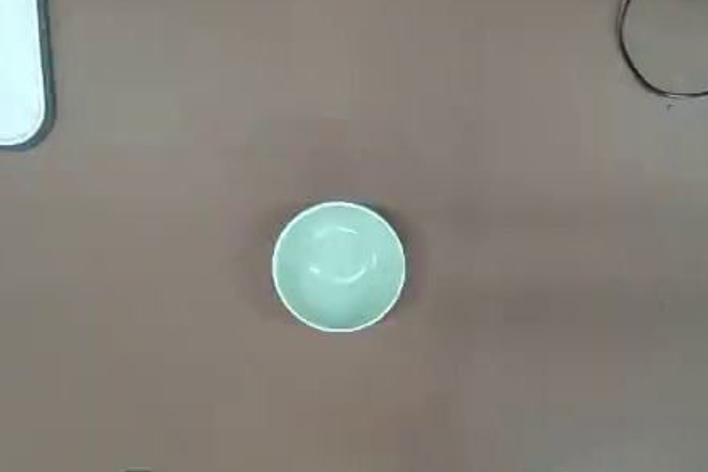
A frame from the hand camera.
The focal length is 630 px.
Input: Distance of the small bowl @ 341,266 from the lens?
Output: 60.1 cm
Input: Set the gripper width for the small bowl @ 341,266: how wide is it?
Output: 12.3 cm
